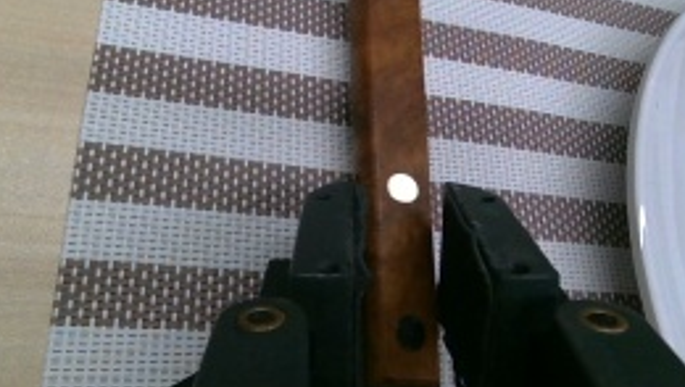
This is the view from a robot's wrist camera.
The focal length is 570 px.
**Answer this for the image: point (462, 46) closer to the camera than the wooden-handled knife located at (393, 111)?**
no

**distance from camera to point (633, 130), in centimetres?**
approximately 12.4cm

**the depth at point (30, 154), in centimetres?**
approximately 10.4cm

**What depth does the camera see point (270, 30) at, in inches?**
approximately 5.1in

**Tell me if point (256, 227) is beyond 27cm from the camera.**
no

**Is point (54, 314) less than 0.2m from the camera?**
yes

